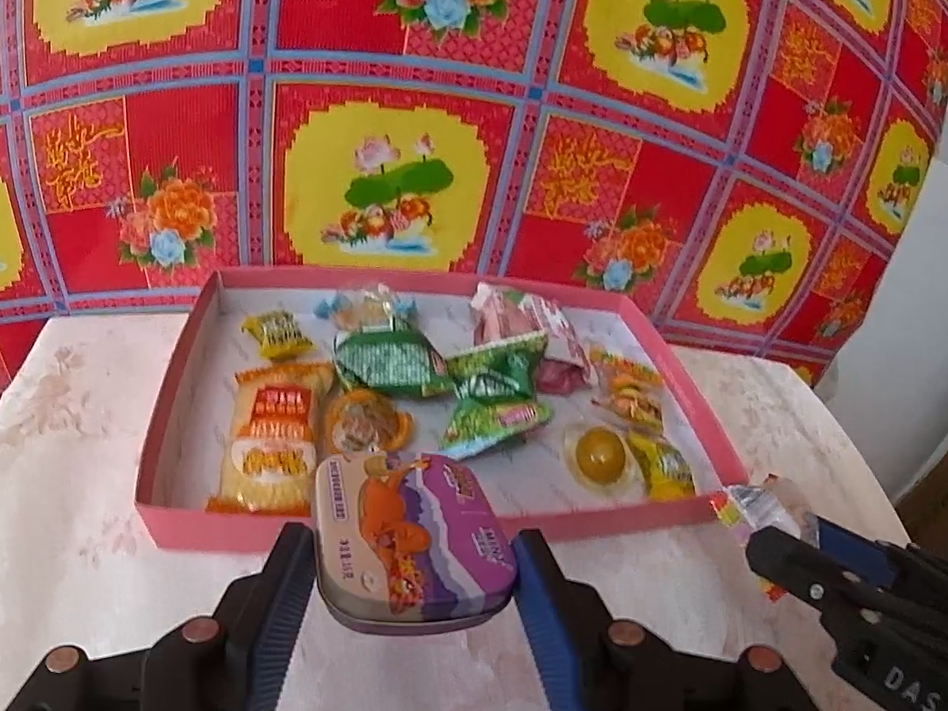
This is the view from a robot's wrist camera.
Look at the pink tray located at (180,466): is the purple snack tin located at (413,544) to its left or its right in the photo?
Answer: right
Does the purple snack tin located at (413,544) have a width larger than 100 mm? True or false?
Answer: False.
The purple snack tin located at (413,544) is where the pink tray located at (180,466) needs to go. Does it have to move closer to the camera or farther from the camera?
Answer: closer
